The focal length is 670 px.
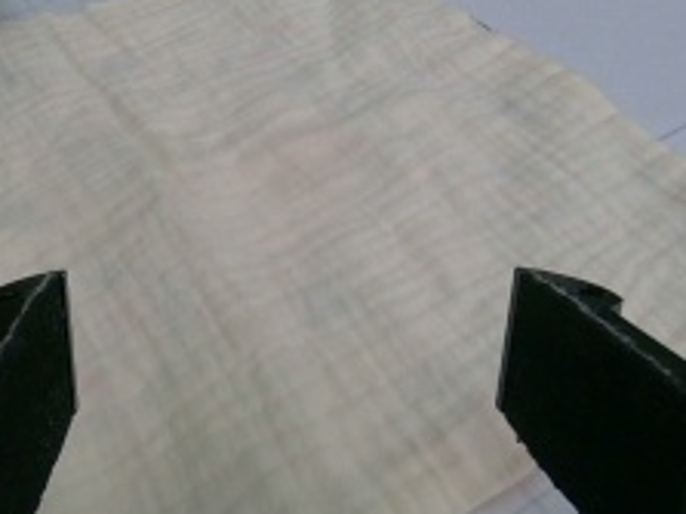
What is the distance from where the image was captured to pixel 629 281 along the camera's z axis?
21.7 centimetres

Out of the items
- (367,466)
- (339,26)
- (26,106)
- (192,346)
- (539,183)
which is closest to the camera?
(367,466)

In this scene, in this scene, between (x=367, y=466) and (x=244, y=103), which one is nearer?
(x=367, y=466)

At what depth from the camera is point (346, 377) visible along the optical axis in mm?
187

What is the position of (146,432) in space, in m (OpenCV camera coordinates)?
(-0.052, 0.047, 0.171)

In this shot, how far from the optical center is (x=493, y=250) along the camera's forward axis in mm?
223

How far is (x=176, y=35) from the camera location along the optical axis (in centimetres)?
30.5

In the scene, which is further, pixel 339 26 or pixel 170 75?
pixel 339 26

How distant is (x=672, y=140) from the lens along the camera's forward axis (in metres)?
0.263

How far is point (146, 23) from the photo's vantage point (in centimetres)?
31.1

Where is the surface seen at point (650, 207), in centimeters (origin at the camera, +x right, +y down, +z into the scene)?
(9.7, -1.5, 23.9)

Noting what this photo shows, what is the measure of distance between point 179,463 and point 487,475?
77 mm

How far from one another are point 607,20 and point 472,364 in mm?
197

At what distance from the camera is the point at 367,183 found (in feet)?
0.789

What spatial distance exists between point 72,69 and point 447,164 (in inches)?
6.59

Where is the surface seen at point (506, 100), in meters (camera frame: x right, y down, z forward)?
(0.061, -0.060, 0.276)

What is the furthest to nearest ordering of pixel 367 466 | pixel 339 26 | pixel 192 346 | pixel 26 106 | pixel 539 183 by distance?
pixel 339 26 > pixel 26 106 > pixel 539 183 > pixel 192 346 > pixel 367 466

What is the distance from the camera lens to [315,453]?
0.171 metres

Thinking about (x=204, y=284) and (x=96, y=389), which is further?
(x=204, y=284)

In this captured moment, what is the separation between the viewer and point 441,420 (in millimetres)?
180

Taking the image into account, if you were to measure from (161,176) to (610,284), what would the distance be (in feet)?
0.494

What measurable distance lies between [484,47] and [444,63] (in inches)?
0.83

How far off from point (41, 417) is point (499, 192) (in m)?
0.186
